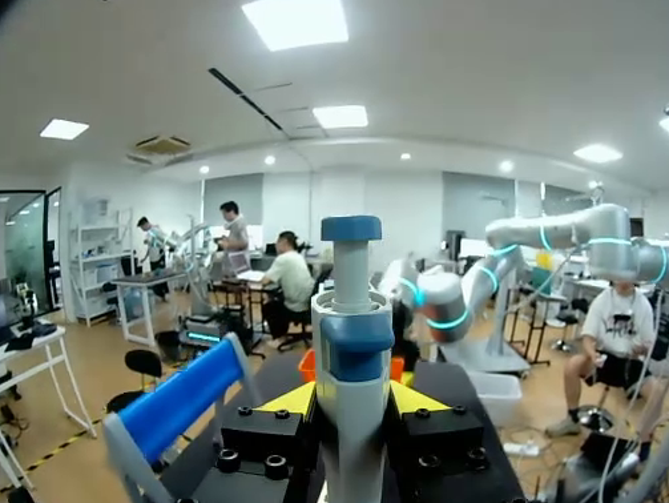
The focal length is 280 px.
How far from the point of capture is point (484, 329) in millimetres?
3347

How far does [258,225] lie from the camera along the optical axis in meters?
5.833

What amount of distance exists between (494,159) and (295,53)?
11.959 ft

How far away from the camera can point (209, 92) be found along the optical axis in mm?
2298

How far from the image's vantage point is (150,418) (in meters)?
0.232

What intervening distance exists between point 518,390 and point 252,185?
19.170ft

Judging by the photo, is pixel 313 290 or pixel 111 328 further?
pixel 111 328

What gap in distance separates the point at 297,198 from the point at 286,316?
346.9cm

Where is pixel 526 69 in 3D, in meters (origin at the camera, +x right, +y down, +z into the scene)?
(1.523, -1.563, 1.565)

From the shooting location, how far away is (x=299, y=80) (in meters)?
2.292

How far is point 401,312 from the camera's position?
0.498 meters

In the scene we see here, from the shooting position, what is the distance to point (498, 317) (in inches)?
93.13

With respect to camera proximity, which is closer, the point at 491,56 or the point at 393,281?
the point at 393,281

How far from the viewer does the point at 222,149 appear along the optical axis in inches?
164.14

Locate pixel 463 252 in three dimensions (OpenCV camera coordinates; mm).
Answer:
(2470, -22, 5041)

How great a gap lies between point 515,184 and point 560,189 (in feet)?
4.149

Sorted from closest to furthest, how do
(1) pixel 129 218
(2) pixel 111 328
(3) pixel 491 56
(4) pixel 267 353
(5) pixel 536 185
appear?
(3) pixel 491 56, (4) pixel 267 353, (2) pixel 111 328, (1) pixel 129 218, (5) pixel 536 185

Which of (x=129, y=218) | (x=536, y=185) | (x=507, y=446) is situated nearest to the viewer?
(x=507, y=446)

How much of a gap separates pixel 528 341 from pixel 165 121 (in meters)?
4.672

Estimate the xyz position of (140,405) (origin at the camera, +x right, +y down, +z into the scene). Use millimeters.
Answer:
(-223, 164, 227)

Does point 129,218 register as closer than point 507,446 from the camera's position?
No

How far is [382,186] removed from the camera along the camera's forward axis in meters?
5.474

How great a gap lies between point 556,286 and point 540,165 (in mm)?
2098
